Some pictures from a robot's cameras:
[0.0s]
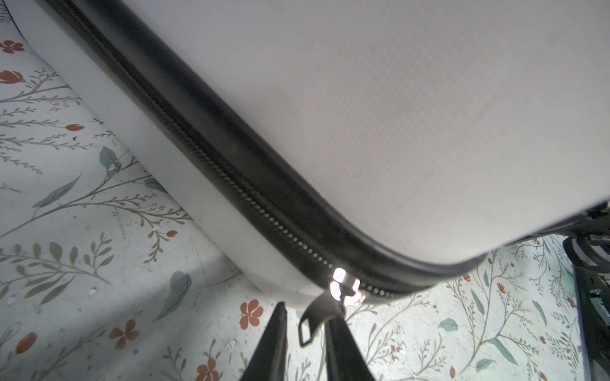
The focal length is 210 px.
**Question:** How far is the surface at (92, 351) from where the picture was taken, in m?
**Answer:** About 0.110 m

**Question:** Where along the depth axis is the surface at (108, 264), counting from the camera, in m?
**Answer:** About 0.131 m

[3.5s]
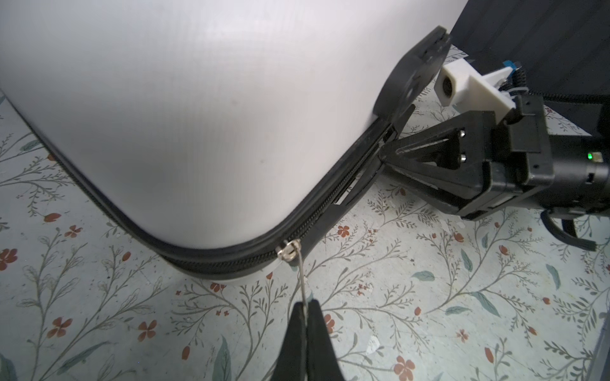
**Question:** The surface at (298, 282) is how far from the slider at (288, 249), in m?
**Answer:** About 0.107 m

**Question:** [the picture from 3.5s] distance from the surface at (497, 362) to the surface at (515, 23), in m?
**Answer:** About 0.653 m

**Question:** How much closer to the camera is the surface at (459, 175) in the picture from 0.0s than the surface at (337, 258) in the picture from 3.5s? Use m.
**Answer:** 0.180 m

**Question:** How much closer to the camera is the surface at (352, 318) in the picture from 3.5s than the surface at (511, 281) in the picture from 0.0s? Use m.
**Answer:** 0.079 m

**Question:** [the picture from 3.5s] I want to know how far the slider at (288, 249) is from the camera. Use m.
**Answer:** About 0.113 m

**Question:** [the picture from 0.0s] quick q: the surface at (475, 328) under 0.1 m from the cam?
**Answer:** No

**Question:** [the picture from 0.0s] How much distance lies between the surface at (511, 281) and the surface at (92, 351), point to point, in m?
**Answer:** About 0.414 m

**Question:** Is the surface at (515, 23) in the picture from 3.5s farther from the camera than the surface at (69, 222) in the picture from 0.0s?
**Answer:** Yes

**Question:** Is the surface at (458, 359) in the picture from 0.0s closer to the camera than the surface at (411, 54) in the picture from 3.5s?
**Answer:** No

